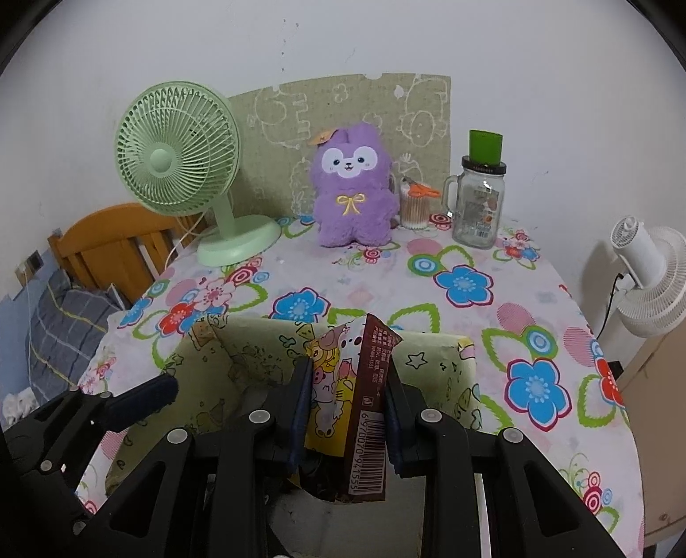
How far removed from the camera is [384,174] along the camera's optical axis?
428 mm

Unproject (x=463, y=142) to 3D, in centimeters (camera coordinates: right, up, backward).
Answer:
(23.3, 26.8, -44.8)

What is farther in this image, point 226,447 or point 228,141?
point 228,141

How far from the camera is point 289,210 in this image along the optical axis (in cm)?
58.8

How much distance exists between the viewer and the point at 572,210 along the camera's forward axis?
0.465 metres

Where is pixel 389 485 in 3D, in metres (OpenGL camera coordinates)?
(0.035, -0.153, -0.159)

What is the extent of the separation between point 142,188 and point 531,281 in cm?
61.4

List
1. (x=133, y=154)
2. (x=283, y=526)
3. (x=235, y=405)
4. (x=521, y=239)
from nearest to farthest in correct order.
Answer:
(x=283, y=526) → (x=235, y=405) → (x=133, y=154) → (x=521, y=239)

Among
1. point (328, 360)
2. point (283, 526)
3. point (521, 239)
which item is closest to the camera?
point (328, 360)

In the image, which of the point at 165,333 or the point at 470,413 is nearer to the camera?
the point at 470,413

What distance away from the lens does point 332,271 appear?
40.2cm

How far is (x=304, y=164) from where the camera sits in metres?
0.522

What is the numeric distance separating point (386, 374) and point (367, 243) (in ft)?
1.172

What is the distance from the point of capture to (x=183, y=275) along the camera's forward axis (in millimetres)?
445

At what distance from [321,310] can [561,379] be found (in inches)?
11.72

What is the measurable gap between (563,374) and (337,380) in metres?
0.272

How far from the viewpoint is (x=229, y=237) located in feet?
1.596

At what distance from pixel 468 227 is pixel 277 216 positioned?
1.334 feet

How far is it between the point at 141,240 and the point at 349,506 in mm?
863

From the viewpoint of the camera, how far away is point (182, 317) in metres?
0.351

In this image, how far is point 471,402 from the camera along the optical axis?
0.120 metres

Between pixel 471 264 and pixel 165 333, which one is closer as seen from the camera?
pixel 165 333

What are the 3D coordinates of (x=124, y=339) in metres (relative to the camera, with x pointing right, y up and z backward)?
(-0.346, -0.089, -0.322)
